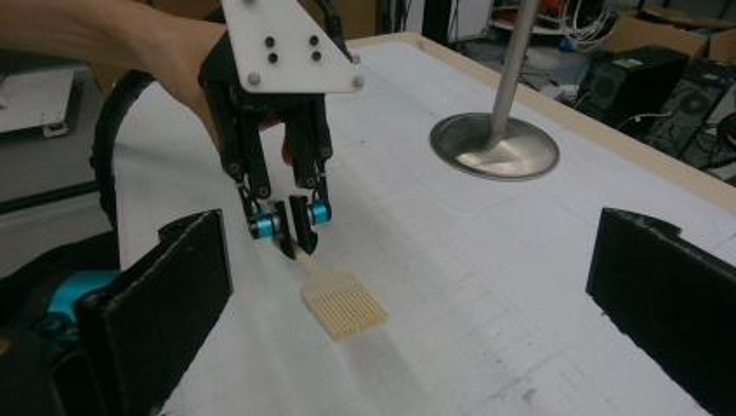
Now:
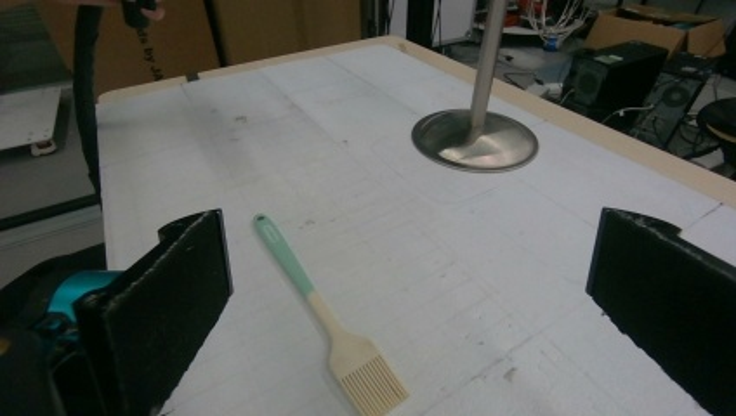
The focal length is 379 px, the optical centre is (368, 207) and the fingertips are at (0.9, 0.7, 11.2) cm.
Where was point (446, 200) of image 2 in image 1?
[464, 207]
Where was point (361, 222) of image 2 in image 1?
[378, 227]
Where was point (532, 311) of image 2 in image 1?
[551, 329]
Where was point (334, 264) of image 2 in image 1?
[349, 269]
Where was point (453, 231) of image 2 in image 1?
[472, 241]
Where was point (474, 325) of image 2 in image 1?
[492, 341]
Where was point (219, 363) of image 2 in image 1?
[233, 368]
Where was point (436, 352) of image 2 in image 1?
[453, 368]
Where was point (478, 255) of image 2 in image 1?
[496, 268]
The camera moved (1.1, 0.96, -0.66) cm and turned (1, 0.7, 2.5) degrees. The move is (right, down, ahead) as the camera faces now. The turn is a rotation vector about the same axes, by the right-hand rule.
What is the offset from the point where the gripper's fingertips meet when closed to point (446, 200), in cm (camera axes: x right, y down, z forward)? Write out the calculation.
In image 1: (464, 207)
Lens distortion: small
Corrected for the turn = (464, 207) rotated by (-1, -0.7, -2.5) degrees = (459, 210)
Disparity in x = 459 - 446 = 13 px
Pixels from centre = 459 - 368 = 91 px
Depth = (focal length × move right - pixels from centre × move ahead) / disparity = (379 × 1.1 - 91 × (-0.66)) / 13 = (416.9 - (-60.06)) / 13 = 476.96 / 13 = 36.7 cm
Right of the camera = (x - centre x) × depth / focal length = (446 - 368) × 36.7 / 379 = 7.6 cm
Down from the camera = (y - centre y) × depth / focal length = (200 - 207) × 36.7 / 379 = -0.7 cm
From the fingertips = (right, down, depth) - fingertips = (7.6, -0.7, 36.7) - (0.9, 0.7, 11.2) = (6.7, -1.4, 25.5) cm
Between the fingers? no
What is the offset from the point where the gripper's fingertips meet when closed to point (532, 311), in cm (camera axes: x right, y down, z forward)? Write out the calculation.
In image 1: (551, 329)
Lens distortion: small
Corrected for the turn = (551, 329) rotated by (-1, -0.7, -2.5) degrees = (552, 328)
Disparity in x = 552 - 532 = 20 px
Pixels from centre = 552 - 368 = 184 px
Depth = (focal length × move right - pixels from centre × move ahead) / disparity = (379 × 1.1 - 184 × (-0.66)) / 20 = (416.9 - (-121.44)) / 20 = 538.34 / 20 = 26.9 cm
Right of the camera = (x - centre x) × depth / focal length = (532 - 368) × 26.9 / 379 = 11.6 cm
Down from the camera = (y - centre y) × depth / focal length = (311 - 207) × 26.9 / 379 = 7.4 cm
From the fingertips = (right, down, depth) - fingertips = (11.6, 7.4, 26.9) - (0.9, 0.7, 11.2) = (10.7, 6.7, 15.7) cm
Between the fingers? no
